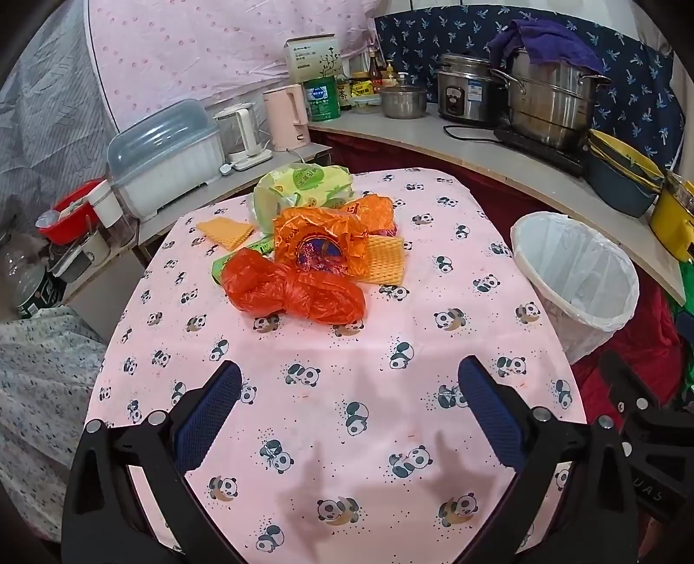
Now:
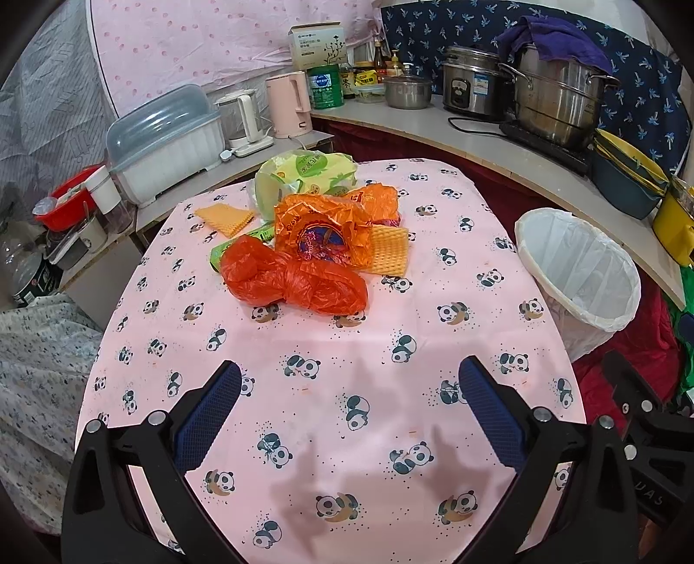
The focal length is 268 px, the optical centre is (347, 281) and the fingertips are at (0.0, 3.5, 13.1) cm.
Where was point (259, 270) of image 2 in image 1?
[259, 282]
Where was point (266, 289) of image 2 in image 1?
[266, 300]
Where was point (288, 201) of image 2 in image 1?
[286, 214]
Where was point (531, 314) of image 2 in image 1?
[528, 317]
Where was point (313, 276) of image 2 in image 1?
[311, 287]
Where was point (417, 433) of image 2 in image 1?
[416, 437]
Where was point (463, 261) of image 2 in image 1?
[459, 268]
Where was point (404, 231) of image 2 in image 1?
[400, 240]
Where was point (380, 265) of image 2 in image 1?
[377, 275]
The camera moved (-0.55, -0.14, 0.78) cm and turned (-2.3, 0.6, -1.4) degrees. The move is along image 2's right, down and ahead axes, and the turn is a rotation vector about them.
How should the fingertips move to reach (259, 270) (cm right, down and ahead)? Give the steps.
In image 1: (259, 282)
Lens distortion: small
Corrected for the turn = (259, 282) rotated by (2.3, -0.6, 1.4) degrees = (256, 269)
Shift in x = 256 - 259 = -3 px, too small to triangulate
Depth by eye ≈ 27.1 cm
Right of the camera ≈ -9.3 cm
Down from the camera ≈ -1.2 cm
From the fingertips = (right, down, depth) - fingertips = (-9.3, -1.2, 27.1) - (0.0, 3.5, 13.1) = (-9.3, -4.7, 14.0) cm
Would the fingertips close on that exact spot? no
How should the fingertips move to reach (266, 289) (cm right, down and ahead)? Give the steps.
In image 1: (266, 300)
Lens distortion: small
Corrected for the turn = (266, 300) rotated by (2.3, -0.6, 1.4) degrees = (263, 287)
Shift in x = 263 - 266 = -3 px, too small to triangulate
Depth by eye ≈ 27.3 cm
Right of the camera ≈ -8.6 cm
Down from the camera ≈ 0.9 cm
From the fingertips = (right, down, depth) - fingertips = (-8.6, 0.9, 27.3) - (0.0, 3.5, 13.1) = (-8.6, -2.6, 14.2) cm
Would the fingertips close on that exact spot? no
